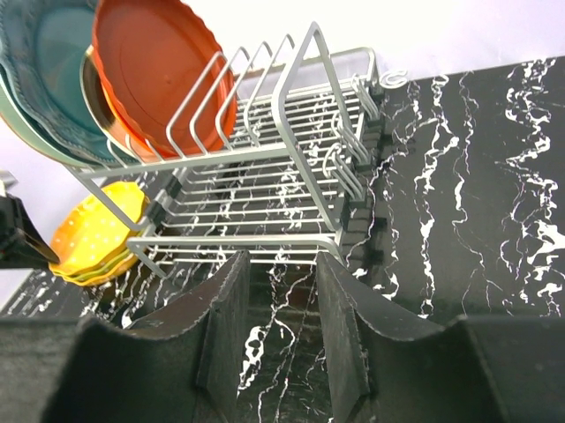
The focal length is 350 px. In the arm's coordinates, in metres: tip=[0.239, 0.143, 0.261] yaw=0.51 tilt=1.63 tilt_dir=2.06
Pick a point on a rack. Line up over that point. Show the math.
Rack: pixel (269, 194)
Where the gripper would land: (384, 410)
Gap right in the picture ~ -0.122 m
Gap up in the picture ~ 0.334 m
Picture right, in the arm's axes = (cos(yaw), sin(yaw)) = (cos(0.51), sin(0.51)) = (0.873, 0.488)
Picture up, in the arm's axes = (-sin(yaw), cos(yaw)) = (-0.488, 0.873)
Move = gap right * picture right + gap up * picture up = -0.122 * (0.873, 0.488) + 0.334 * (-0.488, 0.873) = (-0.269, 0.232) m
New position = tip + move = (0.239, 0.143) + (-0.269, 0.232) = (-0.030, 0.375) m
Length of the move = sqrt((-0.269)**2 + 0.232**2) = 0.355 m
Already lined up (within 0.02 m)? 0.355 >= 0.02, so no
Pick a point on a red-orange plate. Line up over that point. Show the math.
Red-orange plate: pixel (154, 46)
Where the gripper would land: (384, 410)
Gap right in the picture ~ -0.128 m
Gap up in the picture ~ 0.280 m
Picture right, in the arm's axes = (cos(yaw), sin(yaw)) = (cos(0.51), sin(0.51)) = (0.873, 0.488)
Picture up, in the arm's axes = (-sin(yaw), cos(yaw)) = (-0.488, 0.873)
Move = gap right * picture right + gap up * picture up = -0.128 * (0.873, 0.488) + 0.280 * (-0.488, 0.873) = (-0.248, 0.182) m
New position = tip + move = (0.239, 0.143) + (-0.248, 0.182) = (-0.009, 0.325) m
Length of the move = sqrt((-0.248)**2 + 0.182**2) = 0.308 m
Already lined up (within 0.02 m)? 0.308 >= 0.02, so no
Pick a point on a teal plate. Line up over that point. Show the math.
Teal plate: pixel (46, 34)
Where the gripper would land: (384, 410)
Gap right in the picture ~ -0.209 m
Gap up in the picture ~ 0.264 m
Picture right, in the arm's axes = (cos(yaw), sin(yaw)) = (cos(0.51), sin(0.51)) = (0.873, 0.488)
Picture up, in the arm's axes = (-sin(yaw), cos(yaw)) = (-0.488, 0.873)
Move = gap right * picture right + gap up * picture up = -0.209 * (0.873, 0.488) + 0.264 * (-0.488, 0.873) = (-0.311, 0.128) m
New position = tip + move = (0.239, 0.143) + (-0.311, 0.128) = (-0.072, 0.271) m
Length of the move = sqrt((-0.311)**2 + 0.128**2) = 0.336 m
Already lined up (within 0.02 m)? 0.336 >= 0.02, so no
